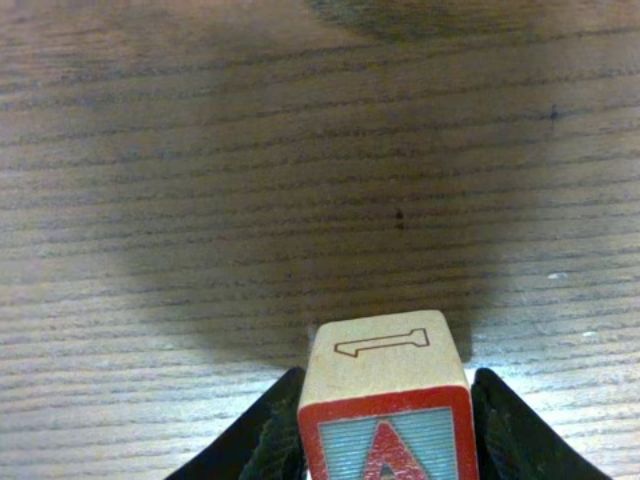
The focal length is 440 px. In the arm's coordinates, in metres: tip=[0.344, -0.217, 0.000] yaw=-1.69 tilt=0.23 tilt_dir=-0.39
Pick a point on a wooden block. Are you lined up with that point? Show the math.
Wooden block: pixel (382, 354)
Spot straight below the gripper: (382, 393)
Offset right in the picture ≈ -0.001 m
Offset up in the picture ≈ 0.015 m
Picture right, in the arm's axes = (cos(yaw), sin(yaw)) = (cos(-1.69), sin(-1.69)) = (-0.119, -0.993)
Picture up, in the arm's axes = (-sin(yaw), cos(yaw)) = (0.993, -0.119)
Move = offset right × picture right + offset up × picture up = -0.001 × (-0.119, -0.993) + 0.015 × (0.993, -0.119) = (0.015, -0.001) m
Target = tip + move = (0.344, -0.217) + (0.015, -0.001) = (0.359, -0.218) m
Distance to move = √(0.015² + (-0.001)²) = 0.015 m
Lined up (within 0.02 m)? 0.015 < 0.02, so yes
